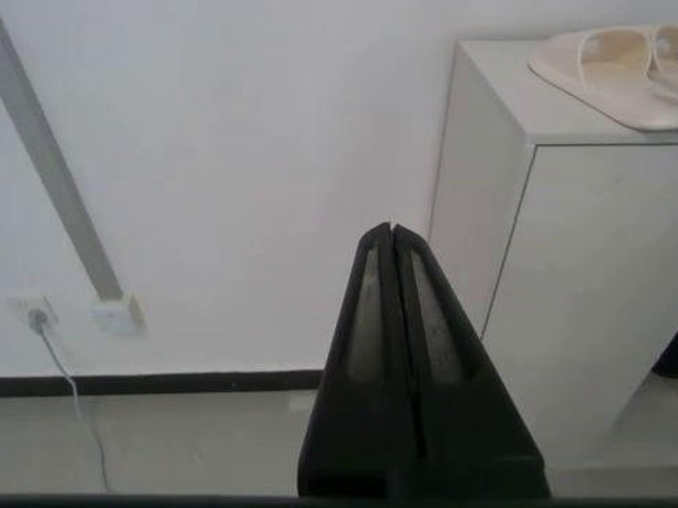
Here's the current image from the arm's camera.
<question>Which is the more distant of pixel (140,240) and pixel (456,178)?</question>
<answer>pixel (140,240)</answer>
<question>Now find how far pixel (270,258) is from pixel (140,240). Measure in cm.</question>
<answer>23.1</answer>
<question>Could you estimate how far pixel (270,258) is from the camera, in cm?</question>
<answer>86.8</answer>
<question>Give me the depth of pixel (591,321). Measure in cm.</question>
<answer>56.8</answer>
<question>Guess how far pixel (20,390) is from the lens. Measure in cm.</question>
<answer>105.9</answer>
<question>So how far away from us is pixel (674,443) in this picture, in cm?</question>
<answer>90.4</answer>
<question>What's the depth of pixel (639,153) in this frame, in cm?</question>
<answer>41.4</answer>
